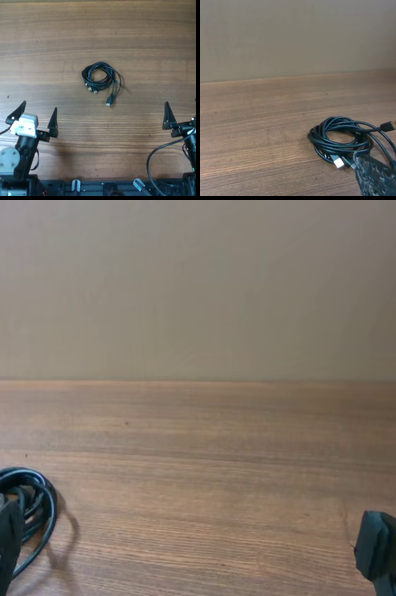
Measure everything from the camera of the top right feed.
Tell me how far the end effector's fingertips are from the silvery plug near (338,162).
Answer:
9.5 in
